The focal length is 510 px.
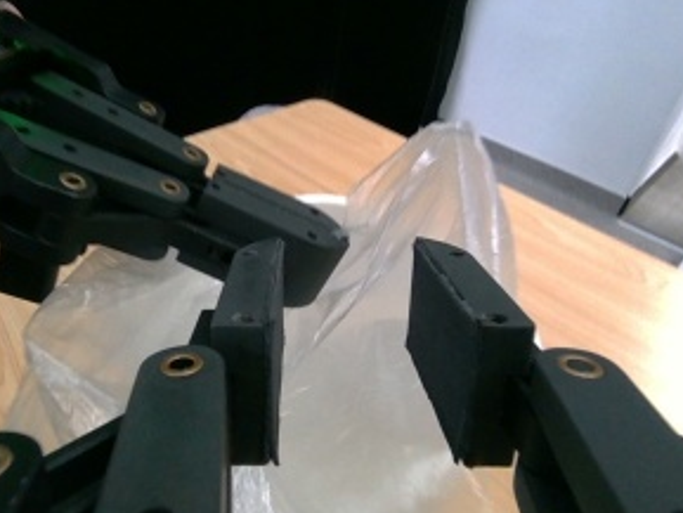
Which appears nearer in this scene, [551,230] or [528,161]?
[551,230]

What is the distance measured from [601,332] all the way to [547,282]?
0.061 meters

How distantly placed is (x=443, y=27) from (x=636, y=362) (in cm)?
144.1

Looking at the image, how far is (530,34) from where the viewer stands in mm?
1691

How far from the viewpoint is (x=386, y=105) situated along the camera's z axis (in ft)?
5.526

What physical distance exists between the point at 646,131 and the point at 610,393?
1.886m

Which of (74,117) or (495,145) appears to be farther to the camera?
(495,145)

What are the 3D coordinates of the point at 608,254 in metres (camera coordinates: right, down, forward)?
(0.248, -0.002, 0.497)

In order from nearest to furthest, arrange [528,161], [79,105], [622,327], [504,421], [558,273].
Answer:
1. [504,421]
2. [79,105]
3. [622,327]
4. [558,273]
5. [528,161]

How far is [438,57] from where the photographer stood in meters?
1.676

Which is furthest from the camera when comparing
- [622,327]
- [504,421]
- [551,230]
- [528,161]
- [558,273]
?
[528,161]

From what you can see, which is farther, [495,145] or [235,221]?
[495,145]

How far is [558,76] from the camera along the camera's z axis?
1710 mm

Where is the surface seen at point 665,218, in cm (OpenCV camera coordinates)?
(105.5, -12.4, 175.3)

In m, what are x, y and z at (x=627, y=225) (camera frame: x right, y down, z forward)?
(0.902, -0.098, 1.692)

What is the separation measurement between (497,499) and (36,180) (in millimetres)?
289

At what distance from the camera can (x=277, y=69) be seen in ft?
4.587

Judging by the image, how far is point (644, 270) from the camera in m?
0.483

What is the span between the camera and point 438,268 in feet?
0.310

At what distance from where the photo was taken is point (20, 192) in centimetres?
9.8

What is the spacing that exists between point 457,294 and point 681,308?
17.73 inches

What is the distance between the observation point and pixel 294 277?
13.3 centimetres

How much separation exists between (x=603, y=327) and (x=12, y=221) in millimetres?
423
